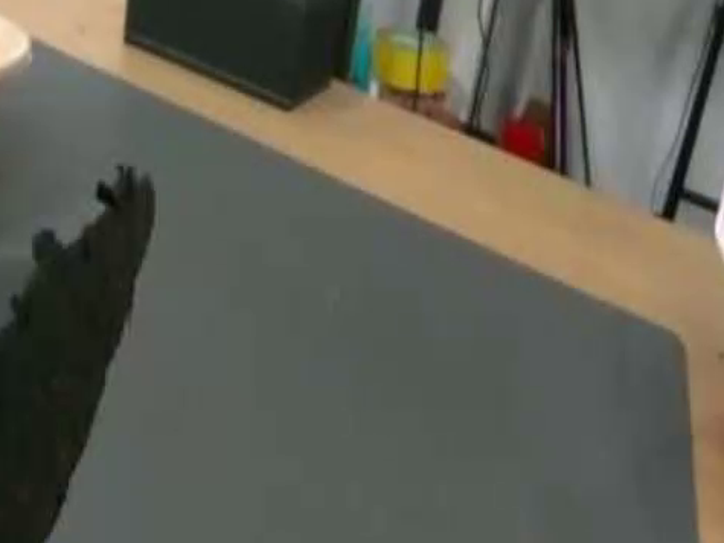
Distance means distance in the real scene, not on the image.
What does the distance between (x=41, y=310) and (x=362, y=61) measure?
1154 mm

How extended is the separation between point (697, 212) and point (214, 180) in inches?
108.87

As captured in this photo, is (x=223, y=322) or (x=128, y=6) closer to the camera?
(x=223, y=322)

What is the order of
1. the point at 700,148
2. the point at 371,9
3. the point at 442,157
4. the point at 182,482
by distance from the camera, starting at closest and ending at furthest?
the point at 182,482 → the point at 442,157 → the point at 371,9 → the point at 700,148

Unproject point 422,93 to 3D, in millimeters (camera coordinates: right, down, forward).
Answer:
(99, -220, 1214)

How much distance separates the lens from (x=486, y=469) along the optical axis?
1.360 feet

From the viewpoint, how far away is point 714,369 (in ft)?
1.82

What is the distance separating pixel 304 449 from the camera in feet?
1.29

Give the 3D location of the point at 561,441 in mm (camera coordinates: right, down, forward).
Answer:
(120, 76, 448)

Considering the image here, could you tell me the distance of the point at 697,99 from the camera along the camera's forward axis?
2574 millimetres

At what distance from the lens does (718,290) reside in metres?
0.67

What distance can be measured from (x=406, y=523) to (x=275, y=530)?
0.214 feet

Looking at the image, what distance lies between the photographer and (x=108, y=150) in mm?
589

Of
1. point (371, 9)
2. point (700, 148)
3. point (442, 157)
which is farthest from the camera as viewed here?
point (700, 148)

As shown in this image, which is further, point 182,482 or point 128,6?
point 128,6

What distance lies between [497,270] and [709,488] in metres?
0.20

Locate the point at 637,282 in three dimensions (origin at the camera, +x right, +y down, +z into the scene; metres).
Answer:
(0.239, 0.007, 0.636)

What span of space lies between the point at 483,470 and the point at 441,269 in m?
0.17

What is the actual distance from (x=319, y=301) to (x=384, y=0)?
99.1 cm

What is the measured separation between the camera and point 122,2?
3.068 ft

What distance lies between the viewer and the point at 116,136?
0.61 m

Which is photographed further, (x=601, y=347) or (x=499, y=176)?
(x=499, y=176)

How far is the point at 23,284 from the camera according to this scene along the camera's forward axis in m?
0.09
